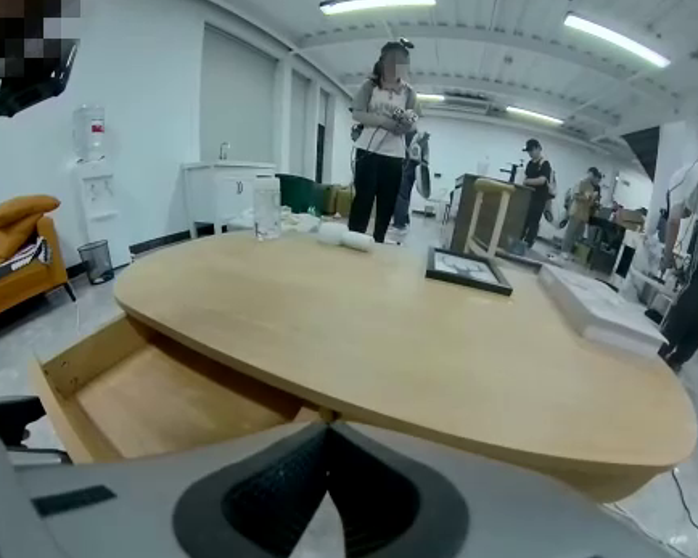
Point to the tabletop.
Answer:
(x=433, y=348)
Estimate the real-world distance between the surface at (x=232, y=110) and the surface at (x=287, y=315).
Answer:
The distance is about 363.7 centimetres.
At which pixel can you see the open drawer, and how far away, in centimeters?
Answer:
(x=160, y=397), 23.8 centimetres
